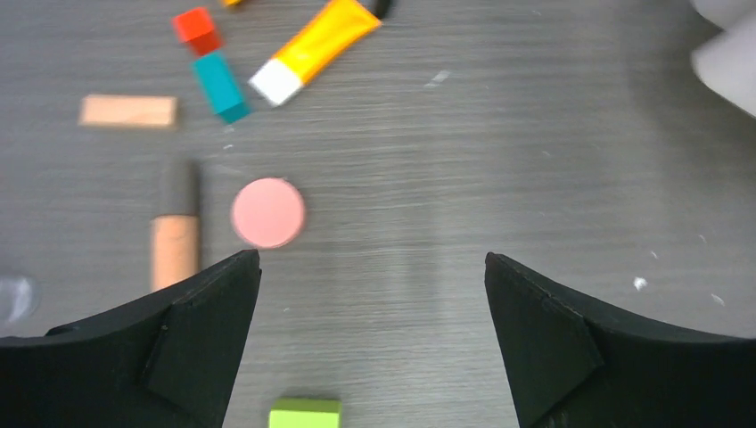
The straight-line distance between the gripper tips and the pink round compact is 178 mm.
To line up with the tan tube near column 174, row 227, the gripper must shift left.
Distance from the claw tips to the orange tube near column 345, row 21 is estimated at 262 mm.
Along where the gripper points, the separation between its tips and the tan tube near column 174, row 227 is 97 mm.
